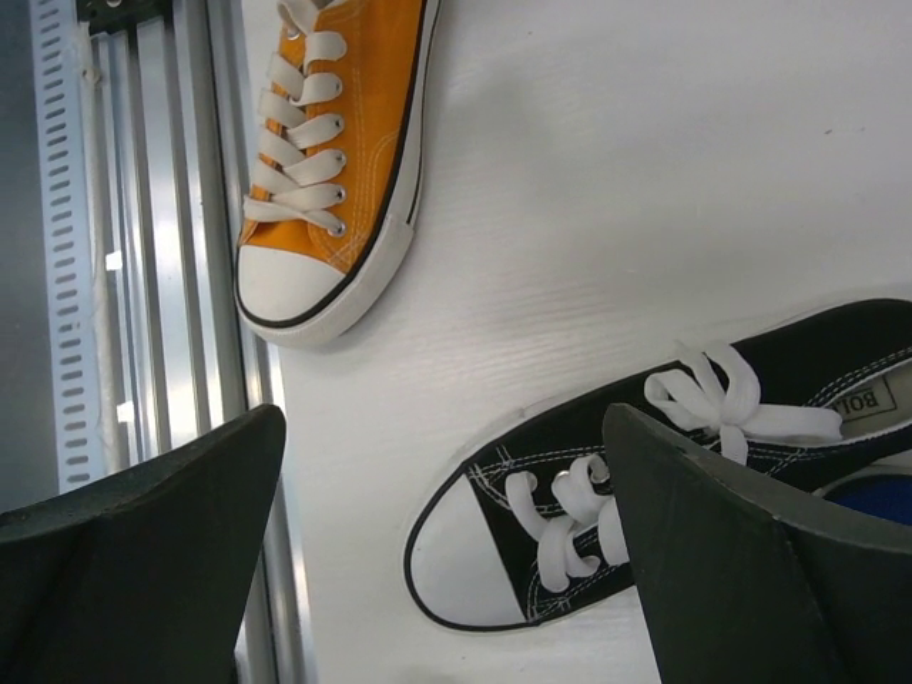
The distance separating the white toe cap at pixel (470, 556) from the fingertips is twelve centimetres.
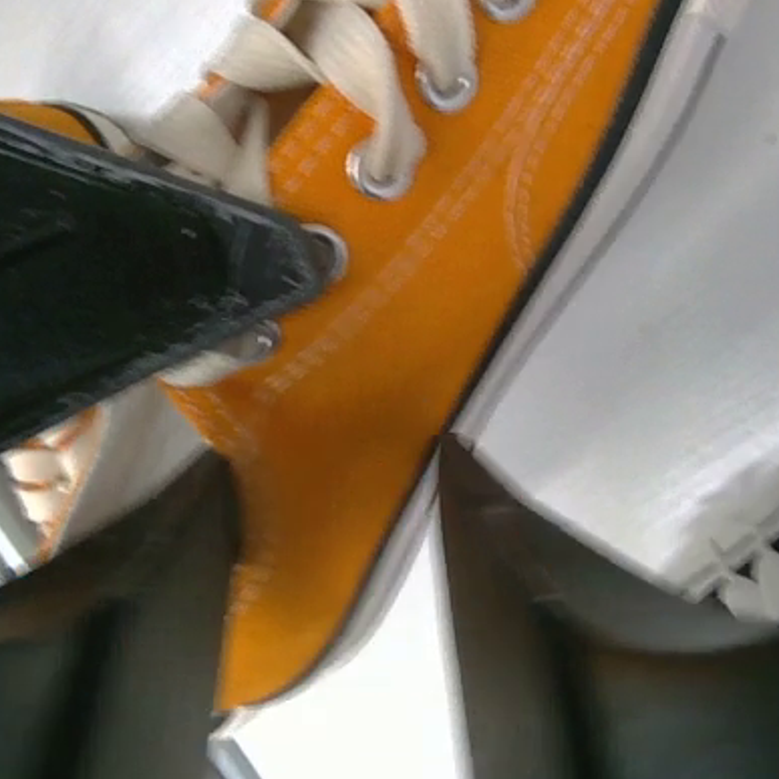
The distance separating the orange shoe at pixel (520, 198) from the fingertips is six centimetres.
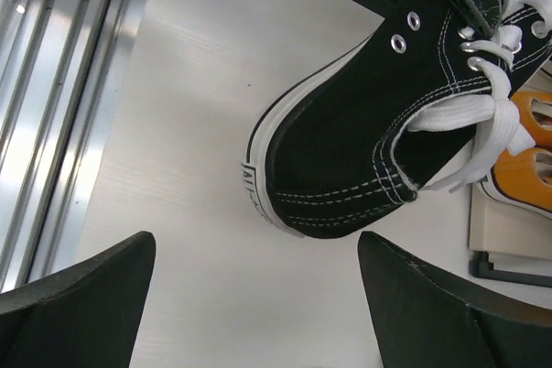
The distance separating the black shoe at pixel (384, 144) from the fingertips is seven centimetres.
